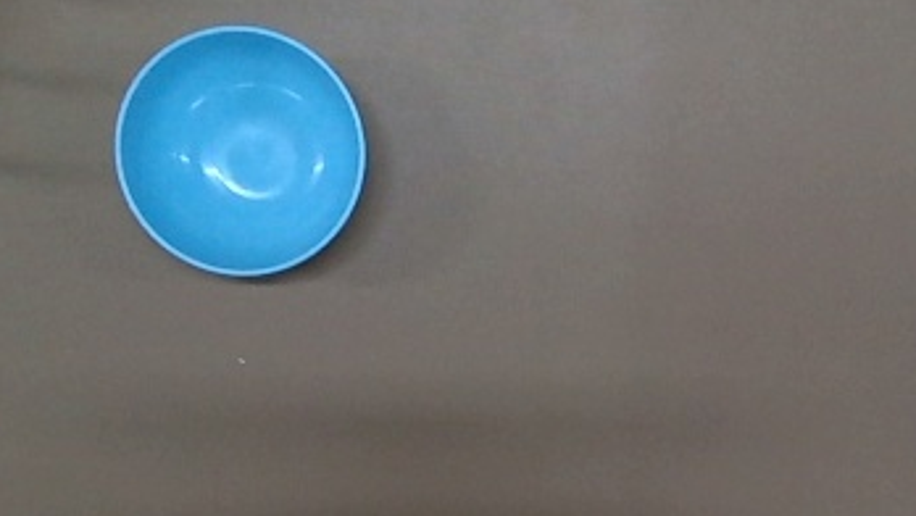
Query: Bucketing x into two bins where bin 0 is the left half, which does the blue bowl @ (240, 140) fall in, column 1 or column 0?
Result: column 0
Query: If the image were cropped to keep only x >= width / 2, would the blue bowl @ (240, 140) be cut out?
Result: yes
